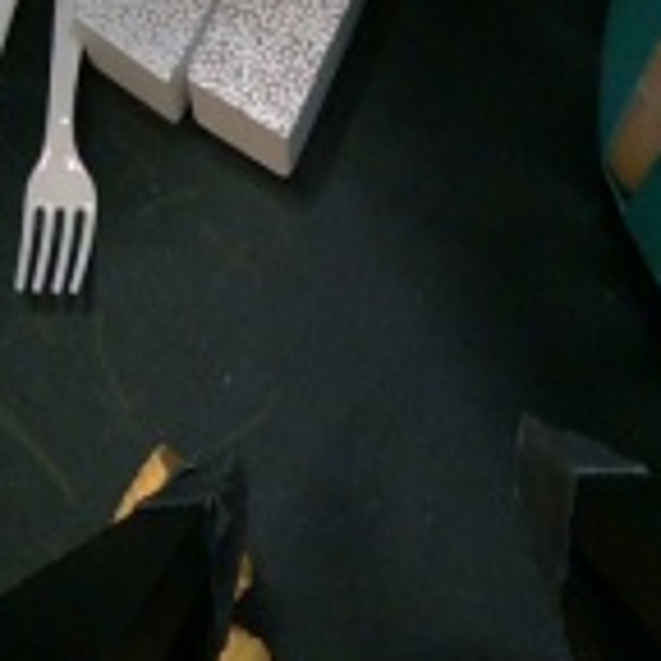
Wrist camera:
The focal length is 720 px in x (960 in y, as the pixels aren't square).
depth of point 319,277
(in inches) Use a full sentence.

Looking through the camera, point 319,277 is about 9.5 in away.

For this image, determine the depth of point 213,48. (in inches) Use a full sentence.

Seen from the camera, point 213,48 lies at a depth of 9.2 in.

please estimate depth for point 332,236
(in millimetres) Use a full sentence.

In this image, the depth of point 332,236 is roughly 246 mm.

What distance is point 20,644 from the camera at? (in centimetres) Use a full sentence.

In camera coordinates, point 20,644 has a depth of 8.0 cm.

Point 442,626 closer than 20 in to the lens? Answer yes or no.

Yes.

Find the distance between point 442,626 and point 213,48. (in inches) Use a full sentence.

The distance of point 442,626 from point 213,48 is about 6.1 in.

